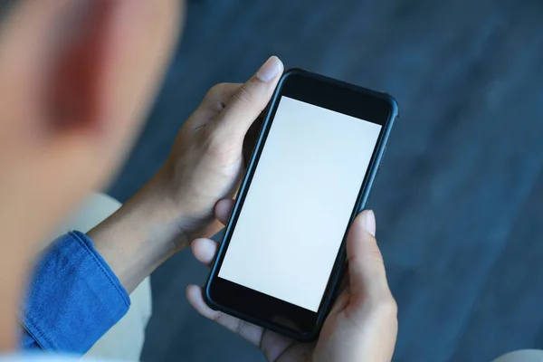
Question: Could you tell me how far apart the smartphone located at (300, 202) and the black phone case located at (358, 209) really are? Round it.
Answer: 3 centimetres

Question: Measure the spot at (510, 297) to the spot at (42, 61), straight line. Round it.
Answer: 43 centimetres

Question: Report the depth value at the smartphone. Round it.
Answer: 42 centimetres

